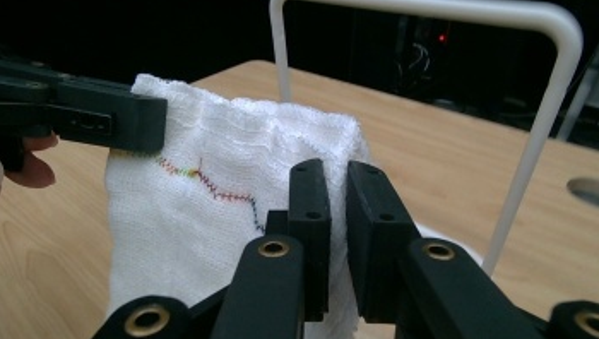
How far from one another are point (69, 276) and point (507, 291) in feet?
1.083

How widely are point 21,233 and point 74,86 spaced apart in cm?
25.7

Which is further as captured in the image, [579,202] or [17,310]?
[579,202]

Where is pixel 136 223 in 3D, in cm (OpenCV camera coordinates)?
(-7.1, 2.4, 16.1)

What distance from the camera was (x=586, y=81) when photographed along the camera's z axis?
1.329 meters

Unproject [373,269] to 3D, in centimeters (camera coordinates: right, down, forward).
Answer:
(1.6, 2.1, 7.8)

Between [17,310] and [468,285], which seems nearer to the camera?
[468,285]

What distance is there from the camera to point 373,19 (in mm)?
1485

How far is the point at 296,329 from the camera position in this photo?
2.05 inches

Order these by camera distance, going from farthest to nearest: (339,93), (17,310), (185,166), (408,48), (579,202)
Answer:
(408,48), (339,93), (579,202), (17,310), (185,166)

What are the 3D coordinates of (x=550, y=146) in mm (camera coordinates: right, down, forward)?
(288, -27, 422)

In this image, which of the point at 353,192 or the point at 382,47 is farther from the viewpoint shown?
the point at 382,47

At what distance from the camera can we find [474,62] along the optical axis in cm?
169.7

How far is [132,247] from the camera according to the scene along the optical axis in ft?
0.538

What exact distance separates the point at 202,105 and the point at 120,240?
0.071 metres

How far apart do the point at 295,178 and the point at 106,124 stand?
0.092m

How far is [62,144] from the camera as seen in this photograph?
17.94 inches

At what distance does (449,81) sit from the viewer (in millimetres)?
1961

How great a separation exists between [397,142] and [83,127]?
0.354 meters

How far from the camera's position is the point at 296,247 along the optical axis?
70 millimetres

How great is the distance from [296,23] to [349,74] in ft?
1.230

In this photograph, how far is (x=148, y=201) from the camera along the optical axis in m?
0.159

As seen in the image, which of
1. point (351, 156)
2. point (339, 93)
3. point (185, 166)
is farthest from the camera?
point (339, 93)
